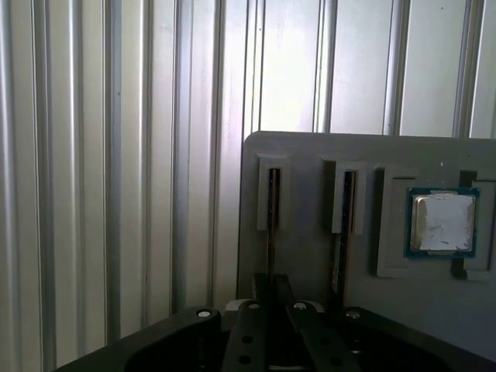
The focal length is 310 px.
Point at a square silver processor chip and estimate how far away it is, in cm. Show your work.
Position in the image: (443, 215)
Edges: (411, 221), (473, 224)
Size in the image = sqrt((473 - 411)**2 + (224 - 221)**2) = 62 px
True size ~ 3.2 cm
Depth = focal length * true size / size in the image = 310 * 3.2 / 62 = 16.0 cm
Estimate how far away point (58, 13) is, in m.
0.166
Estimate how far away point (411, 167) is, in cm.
16.2
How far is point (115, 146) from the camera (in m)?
0.171
